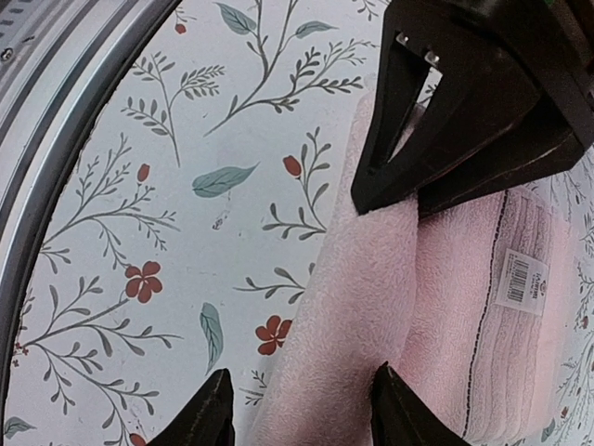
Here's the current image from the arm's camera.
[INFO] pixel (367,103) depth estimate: 16.0 cm
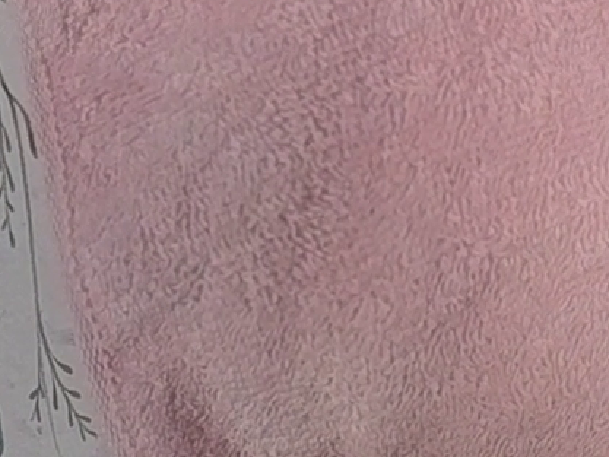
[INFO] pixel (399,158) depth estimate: 8.0 cm
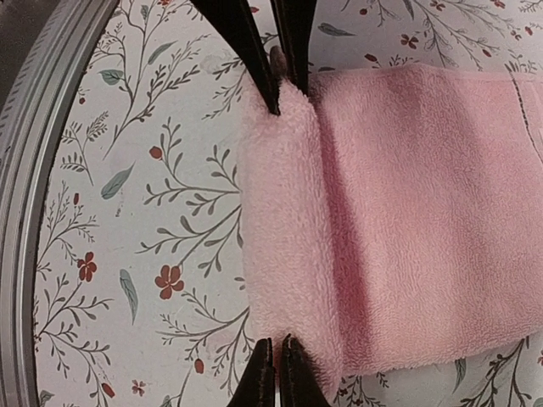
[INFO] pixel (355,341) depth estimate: 10.8 cm
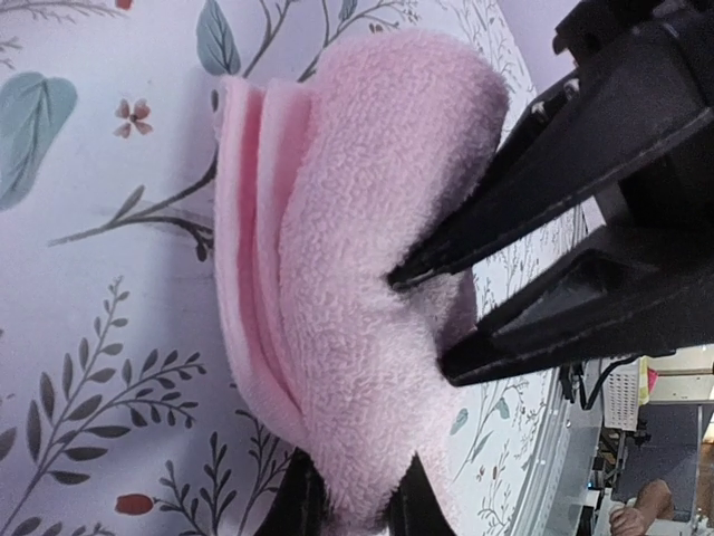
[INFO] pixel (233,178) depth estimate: 8.5 cm
